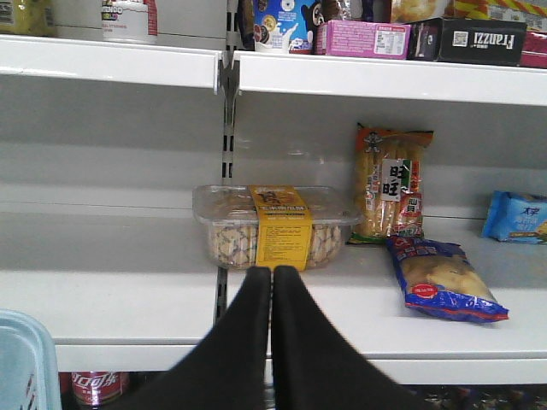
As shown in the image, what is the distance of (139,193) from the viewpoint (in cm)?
75.7

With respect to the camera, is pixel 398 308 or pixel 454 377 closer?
pixel 454 377

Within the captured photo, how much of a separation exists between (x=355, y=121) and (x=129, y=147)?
0.393 meters

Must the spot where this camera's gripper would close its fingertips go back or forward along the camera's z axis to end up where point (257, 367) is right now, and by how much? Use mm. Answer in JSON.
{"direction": "back", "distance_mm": 51}

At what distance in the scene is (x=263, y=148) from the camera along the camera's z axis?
2.433 feet

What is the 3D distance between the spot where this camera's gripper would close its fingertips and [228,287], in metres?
0.459

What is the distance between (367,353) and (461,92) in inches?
11.06

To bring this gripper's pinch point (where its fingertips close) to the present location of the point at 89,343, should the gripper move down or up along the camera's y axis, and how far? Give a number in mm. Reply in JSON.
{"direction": "down", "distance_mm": 131}

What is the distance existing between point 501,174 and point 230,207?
52.6cm

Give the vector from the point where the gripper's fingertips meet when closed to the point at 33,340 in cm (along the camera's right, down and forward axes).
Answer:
(-14.9, 6.3, 14.7)

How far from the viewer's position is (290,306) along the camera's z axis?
0.092 metres

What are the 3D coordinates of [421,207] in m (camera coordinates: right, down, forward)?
(0.252, 0.026, 0.713)

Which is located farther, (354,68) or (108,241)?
(108,241)

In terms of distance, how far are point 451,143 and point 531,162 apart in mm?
161

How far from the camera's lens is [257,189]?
26.36 inches

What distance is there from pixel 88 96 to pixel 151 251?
27.7cm

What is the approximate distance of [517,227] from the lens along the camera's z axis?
73.8cm

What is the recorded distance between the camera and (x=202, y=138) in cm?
72.9

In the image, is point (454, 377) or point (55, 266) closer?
point (454, 377)

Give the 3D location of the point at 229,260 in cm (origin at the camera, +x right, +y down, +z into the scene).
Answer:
(-5.9, 9.5, 59.4)

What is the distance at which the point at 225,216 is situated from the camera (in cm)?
57.0

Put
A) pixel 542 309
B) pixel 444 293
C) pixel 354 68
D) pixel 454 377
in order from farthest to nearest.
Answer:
pixel 542 309, pixel 444 293, pixel 454 377, pixel 354 68

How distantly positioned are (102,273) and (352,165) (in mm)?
447

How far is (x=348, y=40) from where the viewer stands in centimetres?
43.2

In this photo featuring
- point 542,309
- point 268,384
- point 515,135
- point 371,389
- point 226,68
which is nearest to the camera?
point 371,389

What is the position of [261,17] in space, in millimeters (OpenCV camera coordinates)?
(-12, -192, 465)

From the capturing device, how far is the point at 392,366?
45.3 cm
